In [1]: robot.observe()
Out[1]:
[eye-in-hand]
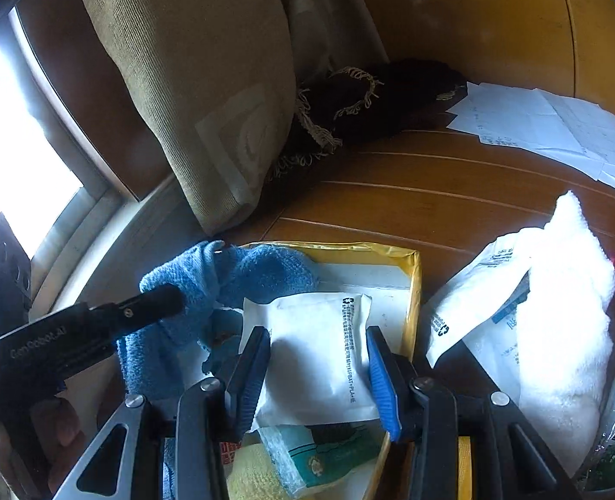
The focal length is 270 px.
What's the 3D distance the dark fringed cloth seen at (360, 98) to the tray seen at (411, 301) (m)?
Roughly 0.317 meters.
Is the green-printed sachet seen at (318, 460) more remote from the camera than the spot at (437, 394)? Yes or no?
yes
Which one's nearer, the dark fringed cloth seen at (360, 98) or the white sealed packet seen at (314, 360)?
The white sealed packet sits closer.
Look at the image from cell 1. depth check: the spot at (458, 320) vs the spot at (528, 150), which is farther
The spot at (528, 150) sits farther back.
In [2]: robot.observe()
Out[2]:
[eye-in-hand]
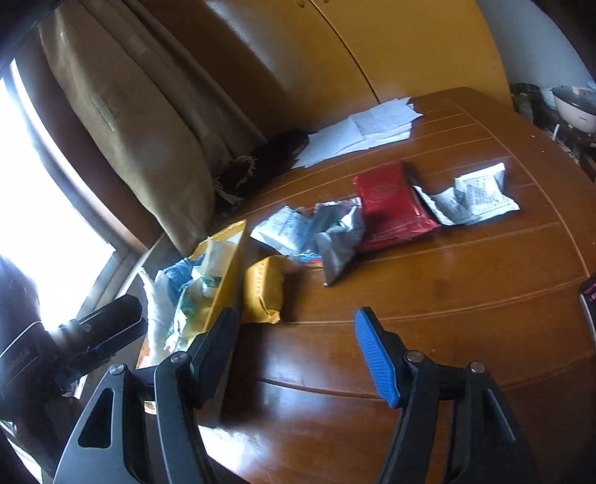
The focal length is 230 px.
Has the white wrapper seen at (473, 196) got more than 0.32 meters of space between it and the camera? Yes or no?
no
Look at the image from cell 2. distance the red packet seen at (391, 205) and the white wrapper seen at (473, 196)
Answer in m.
roughly 0.094 meters
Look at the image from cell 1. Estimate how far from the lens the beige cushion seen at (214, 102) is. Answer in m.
Depth: 0.209 meters.
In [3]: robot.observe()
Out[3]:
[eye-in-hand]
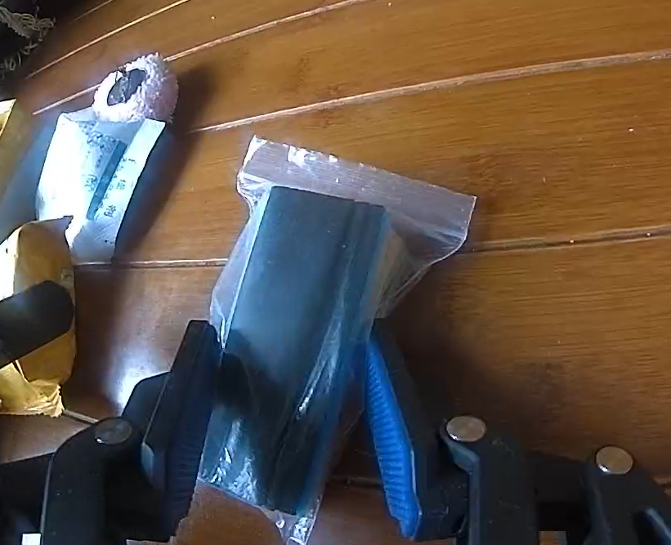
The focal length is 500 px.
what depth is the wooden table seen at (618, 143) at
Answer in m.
0.128 meters or so.
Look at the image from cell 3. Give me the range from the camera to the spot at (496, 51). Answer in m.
Roughly 0.160 meters from the viewpoint.
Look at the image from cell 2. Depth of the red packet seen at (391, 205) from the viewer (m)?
Close to 0.219 meters.
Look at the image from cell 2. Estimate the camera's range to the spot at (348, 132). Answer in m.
Roughly 0.494 meters.
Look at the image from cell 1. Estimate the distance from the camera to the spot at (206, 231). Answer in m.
Its depth is about 0.290 meters.
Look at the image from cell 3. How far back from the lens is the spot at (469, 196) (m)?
Somewhere near 0.143 meters.
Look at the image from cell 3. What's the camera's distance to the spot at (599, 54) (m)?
Roughly 0.142 meters from the viewpoint.
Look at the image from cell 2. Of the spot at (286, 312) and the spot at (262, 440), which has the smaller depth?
the spot at (262, 440)
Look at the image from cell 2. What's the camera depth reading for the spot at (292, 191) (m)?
I'd say 0.442 meters.
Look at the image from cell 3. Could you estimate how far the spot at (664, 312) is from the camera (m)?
About 0.106 meters.
